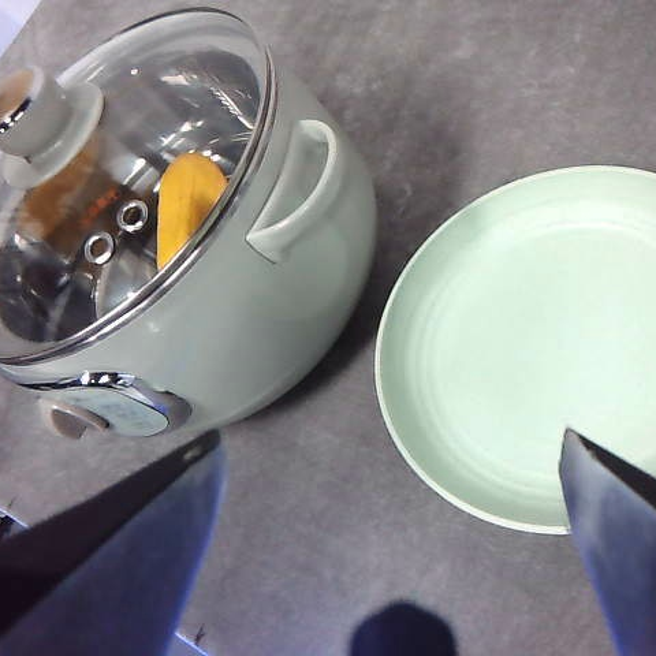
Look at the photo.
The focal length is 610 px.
The gap from the gripper tips to the lid near (52, 252) is around 35.0cm.
Measured from the fingertips, the pale green plate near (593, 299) is 22.8cm away.
